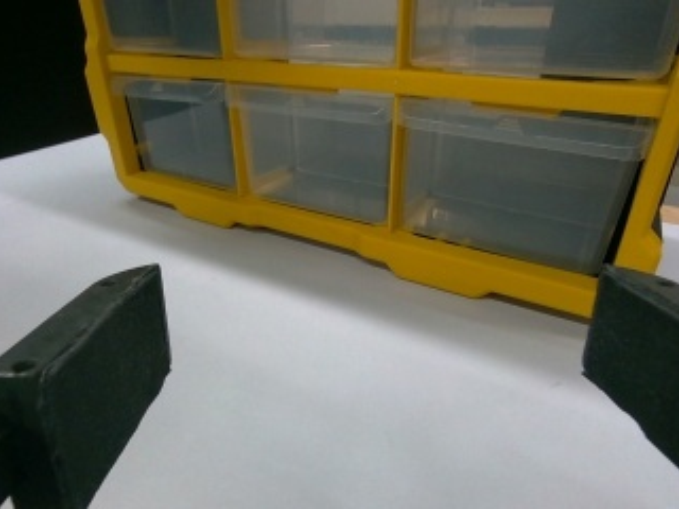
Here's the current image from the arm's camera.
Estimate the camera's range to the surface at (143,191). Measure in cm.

Looks like 38.5 centimeters.

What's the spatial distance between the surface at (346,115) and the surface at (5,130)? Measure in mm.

1396 millimeters or so.

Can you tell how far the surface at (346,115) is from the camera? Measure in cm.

Looks like 25.7 centimeters.

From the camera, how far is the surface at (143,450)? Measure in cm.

About 17.9 centimeters.

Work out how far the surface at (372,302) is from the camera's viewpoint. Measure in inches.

The surface at (372,302) sits about 10.4 inches away.

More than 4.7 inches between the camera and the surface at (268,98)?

yes

